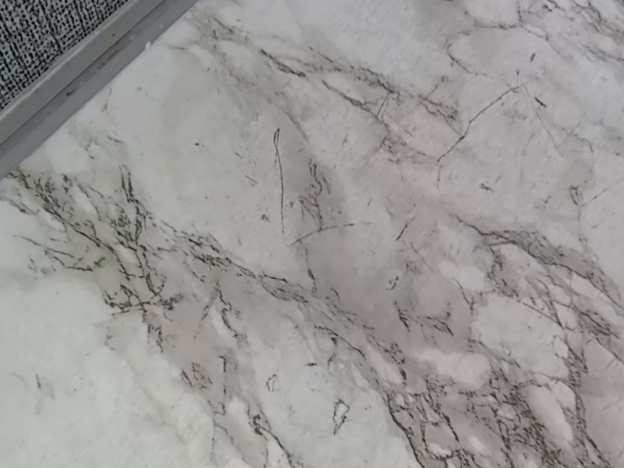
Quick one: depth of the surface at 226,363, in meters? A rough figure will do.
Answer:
0.26
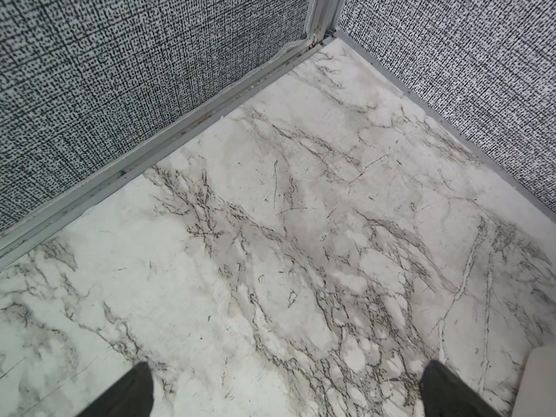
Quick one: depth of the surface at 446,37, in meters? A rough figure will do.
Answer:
0.40
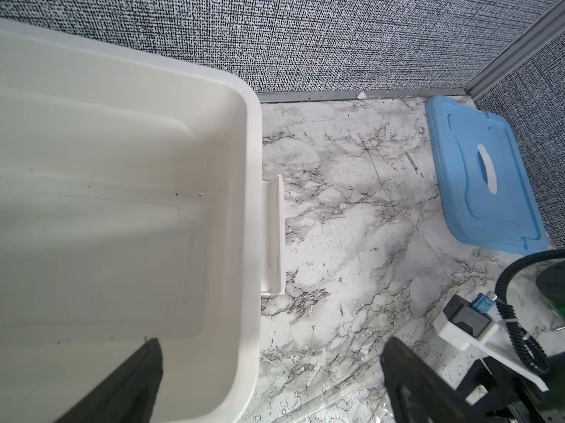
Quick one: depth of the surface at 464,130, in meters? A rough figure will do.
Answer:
0.55
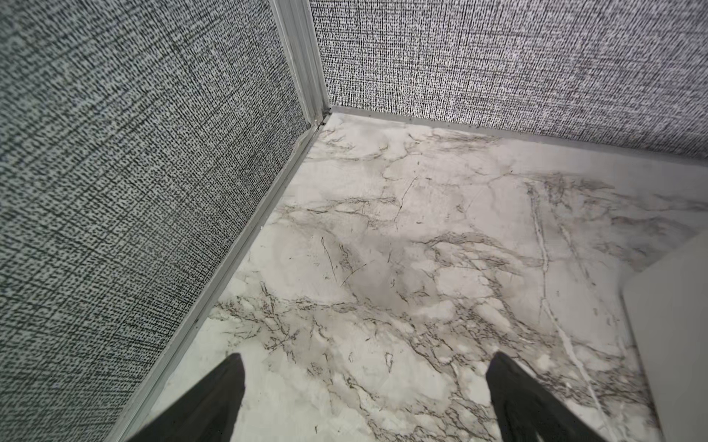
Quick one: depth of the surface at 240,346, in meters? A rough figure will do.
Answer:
0.26
